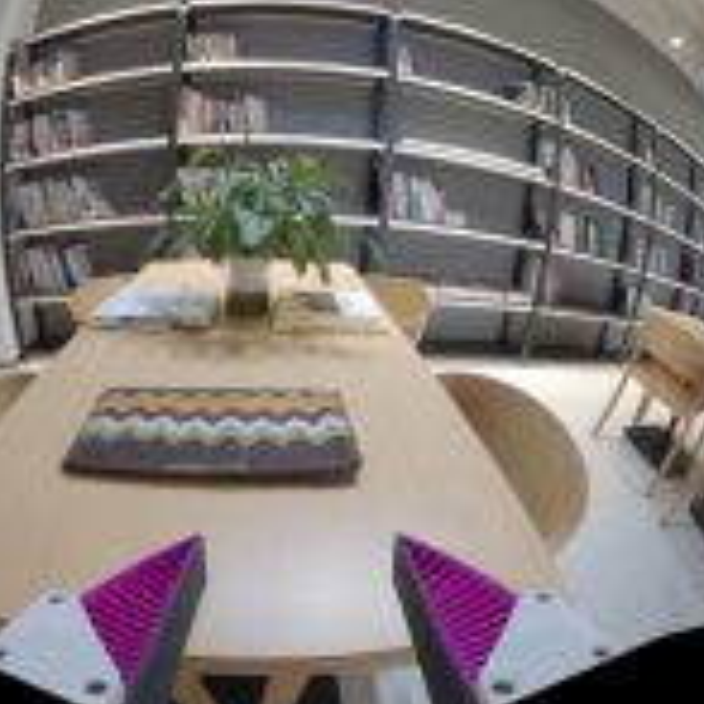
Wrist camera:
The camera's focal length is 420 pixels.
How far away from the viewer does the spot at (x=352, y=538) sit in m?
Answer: 0.37
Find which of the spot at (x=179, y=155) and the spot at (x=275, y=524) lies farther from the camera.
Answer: spot at (x=179, y=155)
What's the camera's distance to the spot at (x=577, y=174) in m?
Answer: 2.24
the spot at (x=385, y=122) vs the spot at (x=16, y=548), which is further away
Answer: spot at (x=385, y=122)
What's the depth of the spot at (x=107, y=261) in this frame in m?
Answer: 2.20
